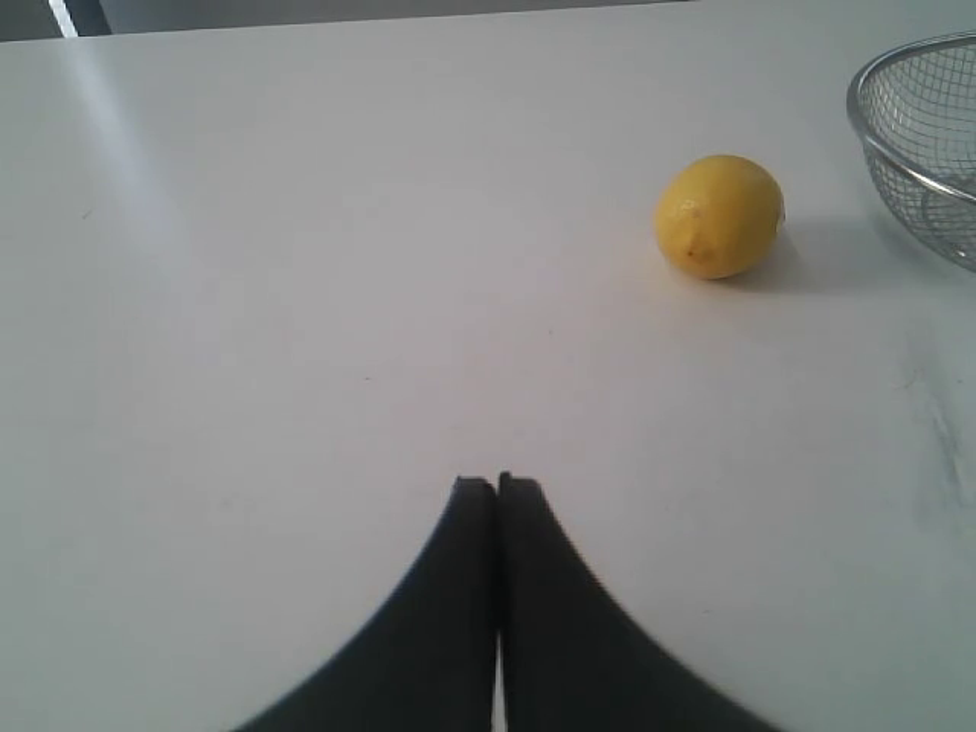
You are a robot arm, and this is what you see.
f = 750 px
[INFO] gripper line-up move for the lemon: 102 mm right, 3 mm up
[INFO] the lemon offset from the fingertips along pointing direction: 232 mm
